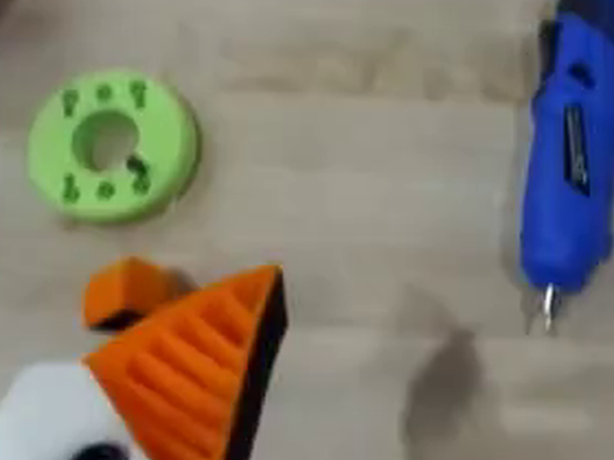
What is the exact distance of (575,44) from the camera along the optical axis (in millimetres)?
413

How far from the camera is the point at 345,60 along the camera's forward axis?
0.478 metres

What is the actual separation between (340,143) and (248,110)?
58 millimetres

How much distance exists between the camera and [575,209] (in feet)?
1.262

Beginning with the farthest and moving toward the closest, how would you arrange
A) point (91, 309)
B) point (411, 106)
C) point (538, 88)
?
point (411, 106) > point (538, 88) > point (91, 309)

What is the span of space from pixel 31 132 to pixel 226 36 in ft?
0.396

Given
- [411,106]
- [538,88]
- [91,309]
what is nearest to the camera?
[91,309]

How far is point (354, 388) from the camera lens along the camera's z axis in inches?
17.06

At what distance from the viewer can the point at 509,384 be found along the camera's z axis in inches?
16.37

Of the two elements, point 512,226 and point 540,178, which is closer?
point 540,178

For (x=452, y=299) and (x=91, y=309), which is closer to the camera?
(x=91, y=309)

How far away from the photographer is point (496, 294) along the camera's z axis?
1.403 ft

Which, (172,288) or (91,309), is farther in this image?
(172,288)

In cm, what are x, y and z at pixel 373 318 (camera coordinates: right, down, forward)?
(3.7, 4.9, 43.9)

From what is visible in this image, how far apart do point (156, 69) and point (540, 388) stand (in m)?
0.290

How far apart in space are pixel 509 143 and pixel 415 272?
0.301 ft

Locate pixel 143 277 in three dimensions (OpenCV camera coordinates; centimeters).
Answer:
(-7.8, 2.3, 41.7)

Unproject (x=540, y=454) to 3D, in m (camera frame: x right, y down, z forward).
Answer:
(0.121, 0.118, 0.405)

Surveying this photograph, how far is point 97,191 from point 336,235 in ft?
0.428

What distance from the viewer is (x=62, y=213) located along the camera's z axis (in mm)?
490

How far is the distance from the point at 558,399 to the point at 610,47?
0.628ft

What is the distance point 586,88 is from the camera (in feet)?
1.321

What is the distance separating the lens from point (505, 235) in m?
0.434
